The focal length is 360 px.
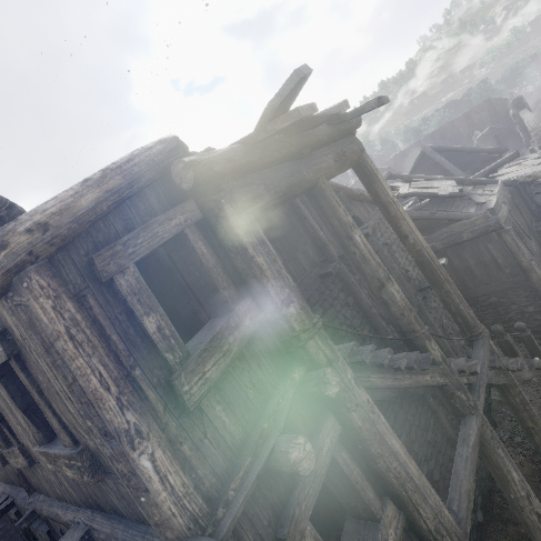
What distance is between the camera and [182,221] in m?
3.58

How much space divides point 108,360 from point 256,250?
193cm

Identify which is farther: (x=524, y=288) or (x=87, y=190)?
(x=524, y=288)

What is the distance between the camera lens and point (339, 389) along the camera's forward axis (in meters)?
4.15

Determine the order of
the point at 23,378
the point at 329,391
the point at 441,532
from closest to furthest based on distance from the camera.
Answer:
1. the point at 23,378
2. the point at 329,391
3. the point at 441,532

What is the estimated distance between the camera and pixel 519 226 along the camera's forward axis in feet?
53.6

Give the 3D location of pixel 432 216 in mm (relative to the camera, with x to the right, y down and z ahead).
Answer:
(6825, -2338, 15355)

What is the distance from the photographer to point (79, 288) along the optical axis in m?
2.77

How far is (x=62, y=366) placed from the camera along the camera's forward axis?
250cm

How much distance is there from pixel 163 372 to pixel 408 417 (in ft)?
25.1

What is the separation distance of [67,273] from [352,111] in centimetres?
553

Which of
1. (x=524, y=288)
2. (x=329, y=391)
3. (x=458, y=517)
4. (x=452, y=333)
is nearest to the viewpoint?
(x=329, y=391)

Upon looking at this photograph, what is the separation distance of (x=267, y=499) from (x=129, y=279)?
7.54 feet

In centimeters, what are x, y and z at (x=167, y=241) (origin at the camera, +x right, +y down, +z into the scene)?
(-108, -30, 362)

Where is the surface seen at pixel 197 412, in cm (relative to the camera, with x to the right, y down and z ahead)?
(-64, 122, 308)

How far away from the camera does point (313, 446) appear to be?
3.77 metres

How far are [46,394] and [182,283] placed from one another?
8.49ft

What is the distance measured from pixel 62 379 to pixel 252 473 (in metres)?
1.70

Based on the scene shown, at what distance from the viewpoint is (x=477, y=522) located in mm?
9366

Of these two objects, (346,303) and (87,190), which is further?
(346,303)

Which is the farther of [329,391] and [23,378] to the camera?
[329,391]

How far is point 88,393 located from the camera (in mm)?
2516

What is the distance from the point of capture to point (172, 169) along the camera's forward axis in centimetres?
358
